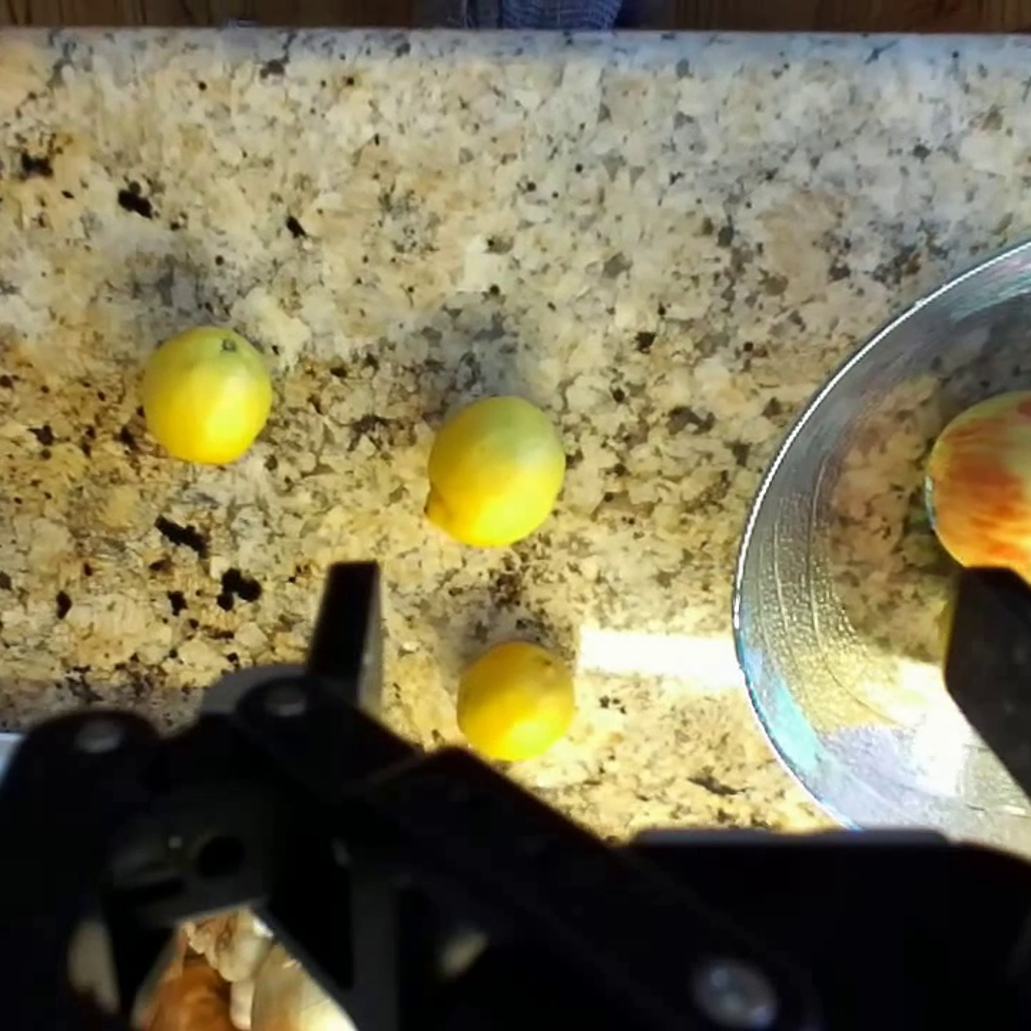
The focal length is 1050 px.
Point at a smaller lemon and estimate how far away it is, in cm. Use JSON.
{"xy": [204, 388], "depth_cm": 46.4}
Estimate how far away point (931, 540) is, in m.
0.494
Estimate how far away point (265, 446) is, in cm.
52.9
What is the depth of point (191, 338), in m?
0.471
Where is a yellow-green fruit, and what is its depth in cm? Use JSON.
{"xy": [497, 453], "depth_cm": 45.5}
